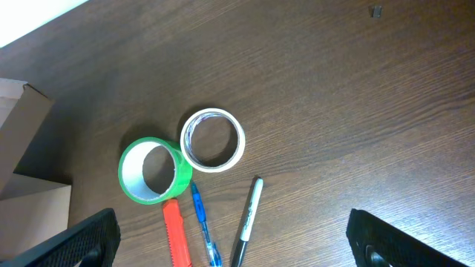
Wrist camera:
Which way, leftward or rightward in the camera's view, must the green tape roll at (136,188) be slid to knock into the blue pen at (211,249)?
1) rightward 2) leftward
1
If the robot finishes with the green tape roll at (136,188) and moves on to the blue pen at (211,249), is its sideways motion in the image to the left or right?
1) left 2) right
2
